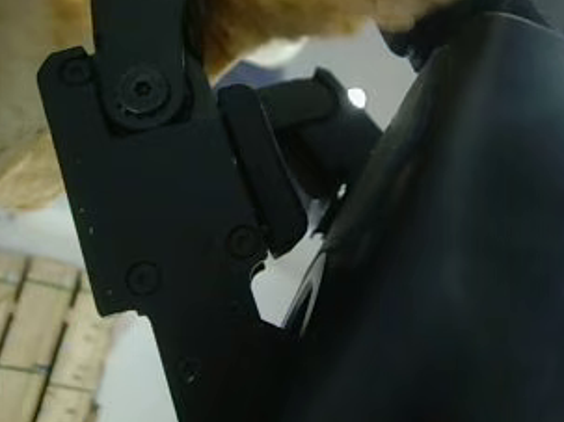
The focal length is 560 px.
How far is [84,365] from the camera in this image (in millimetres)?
3454

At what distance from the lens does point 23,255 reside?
329.4 centimetres

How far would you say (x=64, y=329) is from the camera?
3.40m

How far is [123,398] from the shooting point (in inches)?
137.87

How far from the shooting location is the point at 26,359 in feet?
10.81
